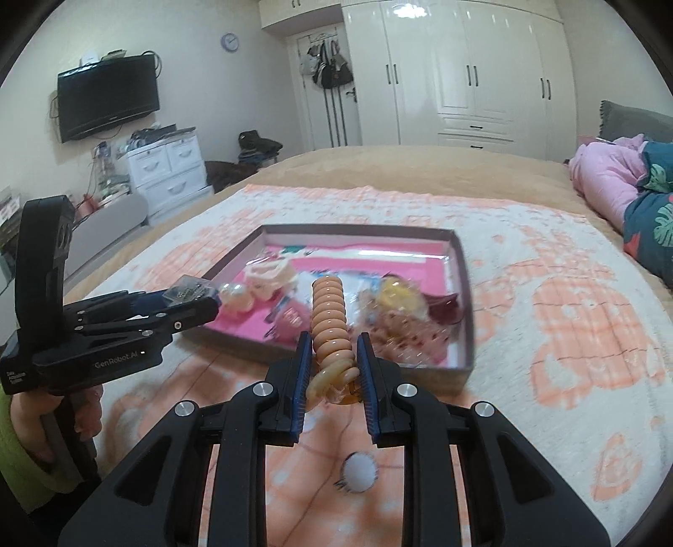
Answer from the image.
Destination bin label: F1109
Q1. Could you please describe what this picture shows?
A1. A black gripper holds a peach-coloured ribbed item above a bed, where a box of small accessories sits on a patterned cover, with another hand-held gripper on the left and bedroom furniture behind.

Q2. closer to camera: the peach ribbed hair clip at (330, 319) or the tray at (465, 294)?
A2. The peach ribbed hair clip.

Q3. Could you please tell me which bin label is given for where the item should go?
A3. The destination bin label is F1109.

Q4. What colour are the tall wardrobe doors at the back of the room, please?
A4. The wardrobe doors are white.

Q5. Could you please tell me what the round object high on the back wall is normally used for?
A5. Telling the time

Q6. Assess if the point at (169, 200) is at a larger distance from the camera than the point at (334, 293). Yes or no?
A6. Yes.

Q7. Kindly provide the distance between the peach ribbed hair clip at (330, 319) and the point at (334, 293). Answer in mm.
A7. 22 millimetres.

